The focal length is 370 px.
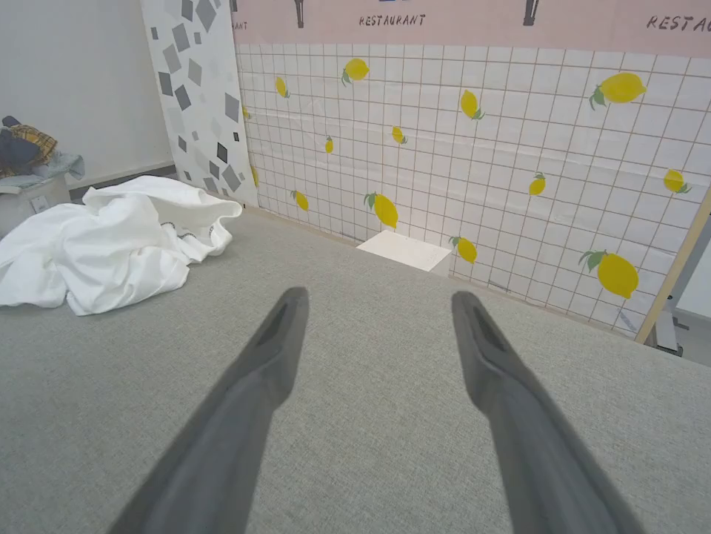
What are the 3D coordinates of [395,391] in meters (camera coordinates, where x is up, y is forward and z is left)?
(-0.098, 0.287, -0.032)

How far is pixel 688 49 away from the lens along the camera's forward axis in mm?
555

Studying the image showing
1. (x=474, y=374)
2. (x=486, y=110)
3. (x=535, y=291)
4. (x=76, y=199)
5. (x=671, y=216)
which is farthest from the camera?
(x=76, y=199)

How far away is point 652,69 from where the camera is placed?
1.948 feet

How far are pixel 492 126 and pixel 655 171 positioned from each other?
31.9 centimetres

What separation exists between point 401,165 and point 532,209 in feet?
1.139

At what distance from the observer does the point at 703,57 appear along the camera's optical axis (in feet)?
1.796

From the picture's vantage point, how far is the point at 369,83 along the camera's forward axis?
92.5cm

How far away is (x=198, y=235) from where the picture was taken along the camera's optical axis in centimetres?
49.1

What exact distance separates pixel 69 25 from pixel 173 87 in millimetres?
605

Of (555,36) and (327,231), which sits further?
(327,231)

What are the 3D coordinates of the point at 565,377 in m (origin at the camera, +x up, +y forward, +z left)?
(-0.093, 0.301, -0.177)

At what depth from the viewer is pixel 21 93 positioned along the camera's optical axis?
1477 mm

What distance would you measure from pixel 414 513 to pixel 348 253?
0.349 metres

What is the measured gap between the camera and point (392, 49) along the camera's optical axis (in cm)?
84.9

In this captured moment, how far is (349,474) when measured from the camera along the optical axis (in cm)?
23.1

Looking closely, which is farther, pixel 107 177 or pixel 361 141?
pixel 107 177

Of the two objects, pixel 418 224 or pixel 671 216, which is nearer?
pixel 671 216

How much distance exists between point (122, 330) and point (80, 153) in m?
1.810

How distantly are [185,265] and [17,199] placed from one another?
3.982 ft

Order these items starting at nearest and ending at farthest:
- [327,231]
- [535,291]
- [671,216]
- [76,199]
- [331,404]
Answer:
[331,404] < [671,216] < [535,291] < [327,231] < [76,199]

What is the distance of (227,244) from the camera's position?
51.8 cm

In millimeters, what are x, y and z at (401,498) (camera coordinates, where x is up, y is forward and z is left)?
(-139, 219, -28)
